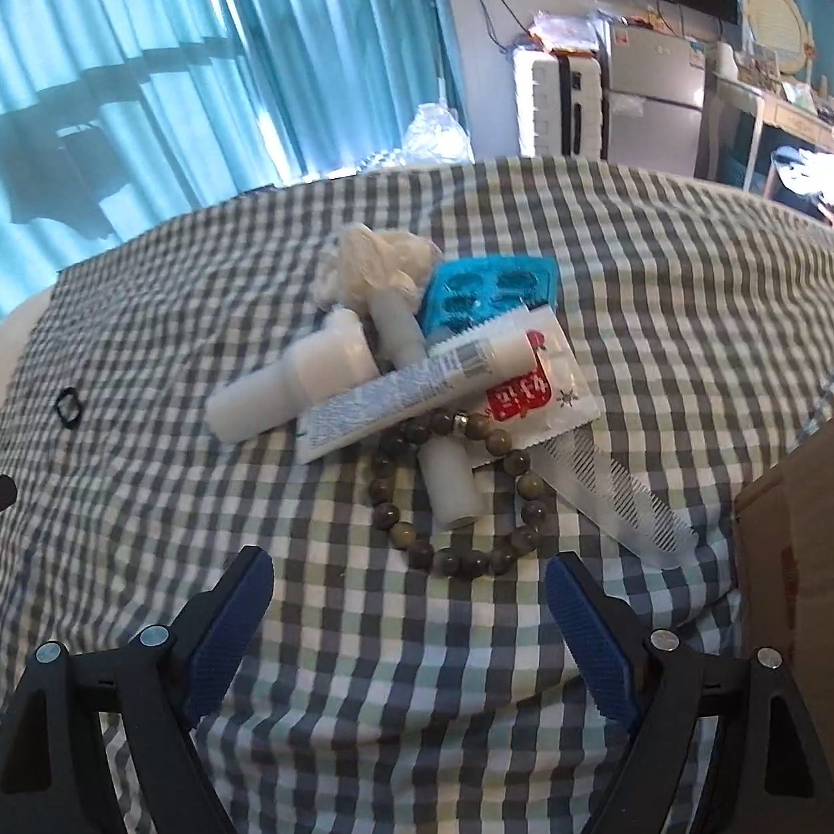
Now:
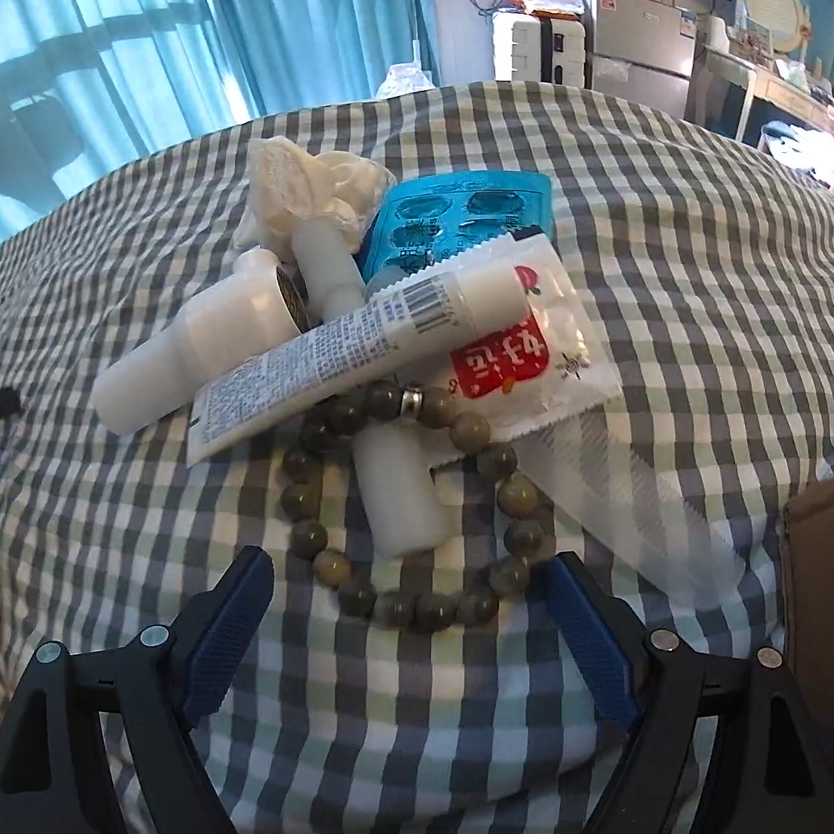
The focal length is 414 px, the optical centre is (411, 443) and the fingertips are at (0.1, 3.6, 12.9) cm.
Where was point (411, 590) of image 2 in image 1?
[457, 551]
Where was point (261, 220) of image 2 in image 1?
[344, 286]
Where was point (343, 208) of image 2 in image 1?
[405, 279]
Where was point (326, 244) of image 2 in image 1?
[396, 309]
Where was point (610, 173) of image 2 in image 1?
[608, 240]
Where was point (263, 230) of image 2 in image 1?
[345, 294]
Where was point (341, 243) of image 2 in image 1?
[406, 307]
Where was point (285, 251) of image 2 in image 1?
[362, 310]
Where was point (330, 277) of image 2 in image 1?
[400, 334]
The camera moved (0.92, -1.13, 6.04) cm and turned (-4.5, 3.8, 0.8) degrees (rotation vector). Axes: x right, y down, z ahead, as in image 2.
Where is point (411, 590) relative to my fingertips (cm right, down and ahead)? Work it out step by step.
In image 1: (457, 551)
Lens distortion: small
Corrected for the turn = (457, 551) rotated by (4.5, -3.8, -0.8) degrees = (430, 516)
Shift in y = 516 - 590 = -74 px
Pixels from centre = 516 - 443 = 73 px
Depth = (focal length · move down - pixels from centre · move ahead) / shift = (414 · (-1.13) - 73 · 6.04) / (-74) = (-467.82 - 440.92) / (-74) = -908.74 / (-74) = 12.3 cm
Right of the camera ≈ 0.0 cm
Down from the camera ≈ 4.6 cm
Offset = (right, down, depth) - fingertips = (0.0, 4.6, 12.3) - (0.1, 3.6, 12.9) = (-0.1, 1.0, -0.6) cm
Is that point where the fingertips would close? yes
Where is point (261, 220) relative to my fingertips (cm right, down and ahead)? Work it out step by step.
In image 1: (344, 286)
Lens distortion: too large to triangulate
Depth ≈ 14.4 cm
Right of the camera ≈ -6.2 cm
Down from the camera ≈ -9.1 cm
Offset = (right, down, depth) - fingertips = (-6.2, -9.1, 14.4) - (0.1, 3.6, 12.9) = (-6.3, -12.7, 1.5) cm
Is that point where the fingertips would close? no
